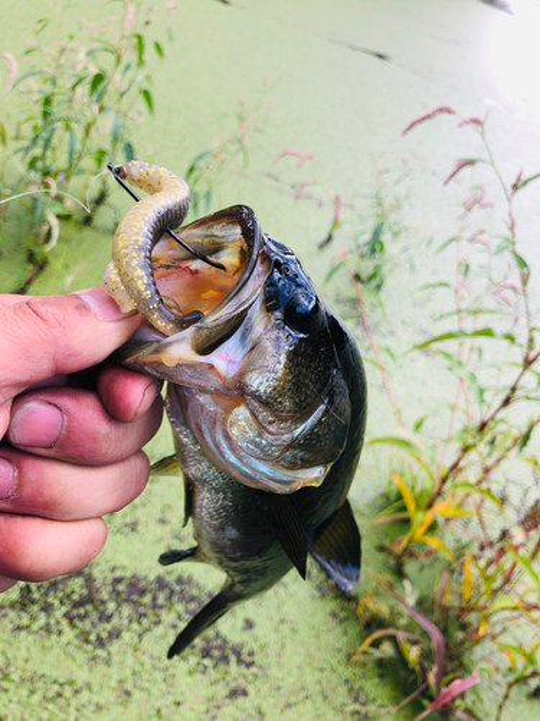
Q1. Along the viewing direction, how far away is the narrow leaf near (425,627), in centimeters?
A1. 43

